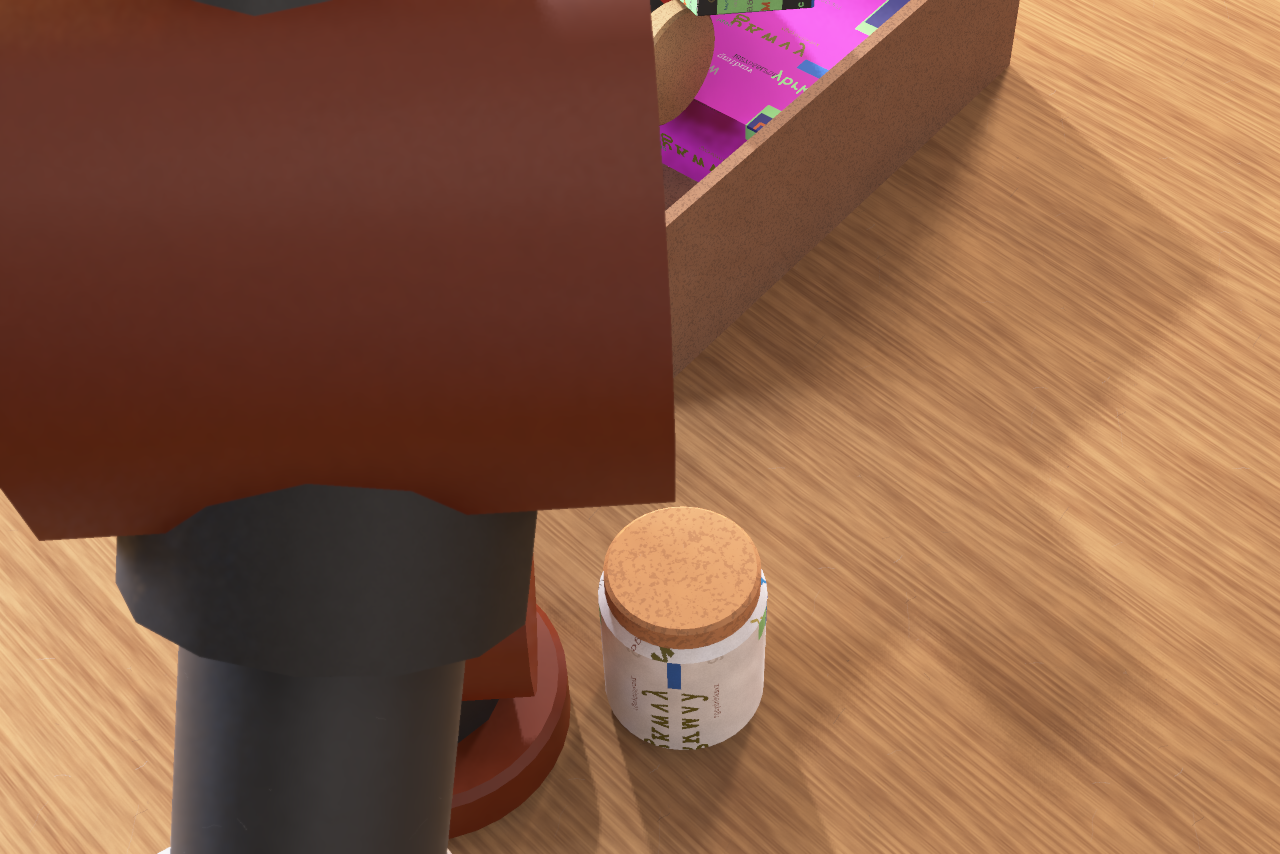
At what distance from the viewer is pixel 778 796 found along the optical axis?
0.867 meters

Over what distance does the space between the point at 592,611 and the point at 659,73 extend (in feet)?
1.025

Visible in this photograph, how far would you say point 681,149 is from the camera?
112.8 centimetres

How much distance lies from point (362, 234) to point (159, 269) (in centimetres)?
3.3

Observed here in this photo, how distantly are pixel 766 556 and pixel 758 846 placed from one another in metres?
0.166

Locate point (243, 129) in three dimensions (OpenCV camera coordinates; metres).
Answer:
(-0.064, -0.048, 0.296)

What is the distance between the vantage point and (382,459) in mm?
311

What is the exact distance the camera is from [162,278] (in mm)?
294

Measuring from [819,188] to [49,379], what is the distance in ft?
2.645

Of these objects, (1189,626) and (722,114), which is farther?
(722,114)

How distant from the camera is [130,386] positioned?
300 millimetres

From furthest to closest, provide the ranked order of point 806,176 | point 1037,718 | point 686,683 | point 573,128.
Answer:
point 806,176
point 1037,718
point 686,683
point 573,128

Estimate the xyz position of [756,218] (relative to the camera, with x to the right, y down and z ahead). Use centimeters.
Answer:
(6.5, -11.6, 102.3)

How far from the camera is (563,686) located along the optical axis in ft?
2.859

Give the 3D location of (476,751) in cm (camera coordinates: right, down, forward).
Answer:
(-7.5, 14.9, 84.7)

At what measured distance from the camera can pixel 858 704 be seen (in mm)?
898

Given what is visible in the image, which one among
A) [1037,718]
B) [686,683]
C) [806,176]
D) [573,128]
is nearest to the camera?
[573,128]

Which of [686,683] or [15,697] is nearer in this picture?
[686,683]

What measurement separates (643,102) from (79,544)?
0.749 metres

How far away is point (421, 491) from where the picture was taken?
32.3 centimetres

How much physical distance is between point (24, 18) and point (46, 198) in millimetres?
37

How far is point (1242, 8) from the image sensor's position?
1.238 meters

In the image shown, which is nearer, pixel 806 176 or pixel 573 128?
pixel 573 128
